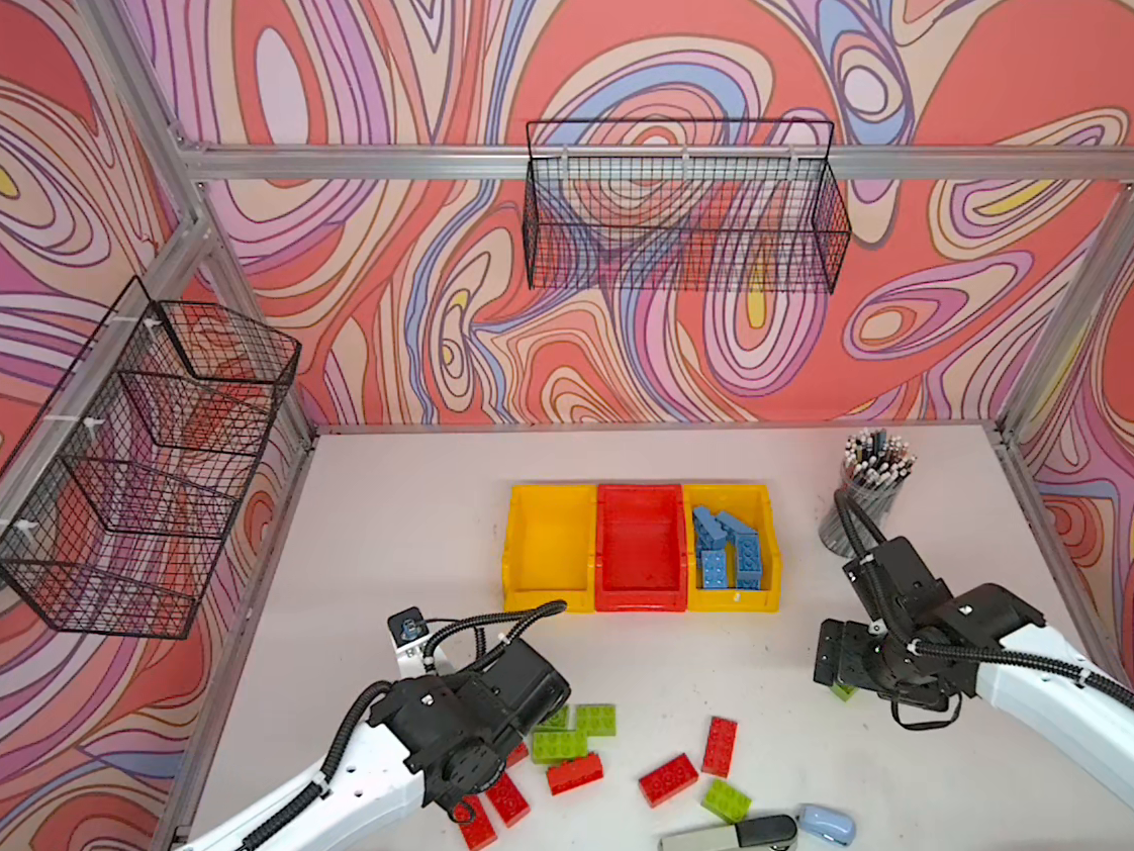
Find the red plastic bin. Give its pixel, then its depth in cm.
(642, 530), 112.1 cm
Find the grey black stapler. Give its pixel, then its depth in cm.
(757, 837), 77.7 cm
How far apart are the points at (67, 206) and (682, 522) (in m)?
0.776
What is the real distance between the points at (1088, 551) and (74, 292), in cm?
132.0
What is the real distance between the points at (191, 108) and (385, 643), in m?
0.699
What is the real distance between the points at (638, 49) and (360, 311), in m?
0.542
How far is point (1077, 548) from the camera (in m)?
1.117
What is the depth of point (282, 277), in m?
1.056
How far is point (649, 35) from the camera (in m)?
0.848
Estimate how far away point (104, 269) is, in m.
0.808
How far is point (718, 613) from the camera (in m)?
0.995
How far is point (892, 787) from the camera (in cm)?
86.9
